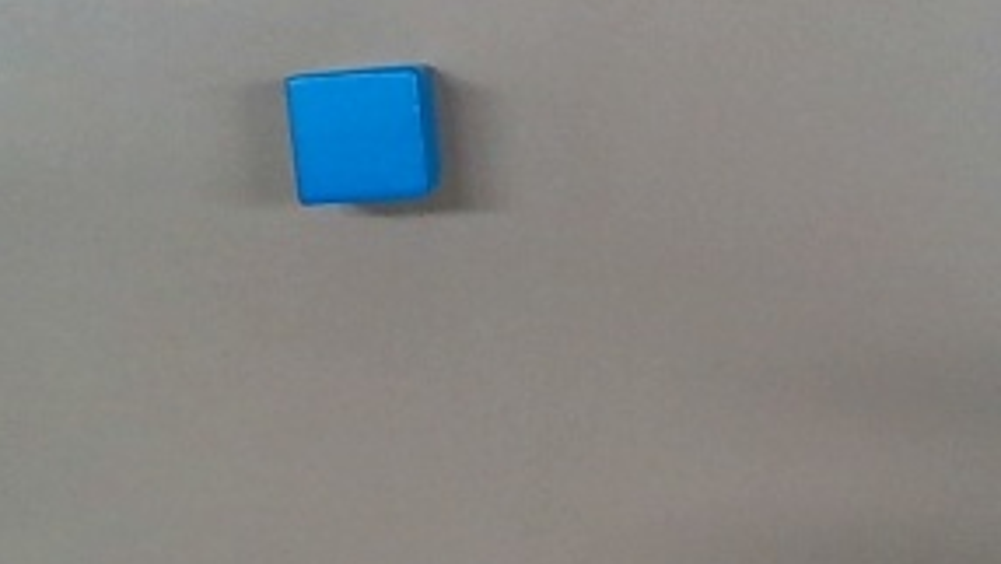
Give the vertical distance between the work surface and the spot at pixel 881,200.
Its height is 0.0 centimeters.
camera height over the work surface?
It's 55.6 centimeters up.
